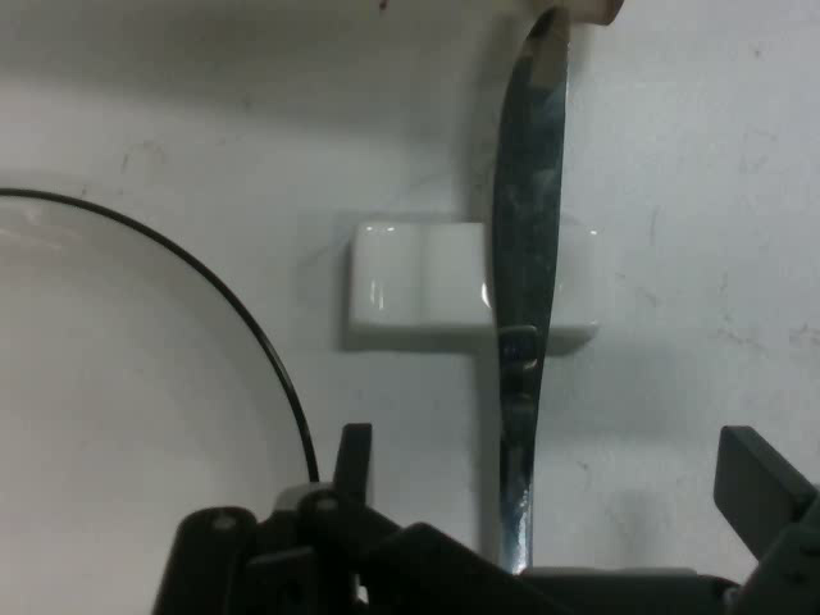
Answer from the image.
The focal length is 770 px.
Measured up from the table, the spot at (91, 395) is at 0 cm.
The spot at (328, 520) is 10 cm above the table.
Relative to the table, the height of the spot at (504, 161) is 2 cm.
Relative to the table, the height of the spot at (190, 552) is 11 cm.
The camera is 23 cm above the table.
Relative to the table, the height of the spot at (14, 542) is 0 cm.
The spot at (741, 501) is 6 cm above the table.
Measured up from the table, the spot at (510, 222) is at 2 cm.
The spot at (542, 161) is 2 cm above the table.
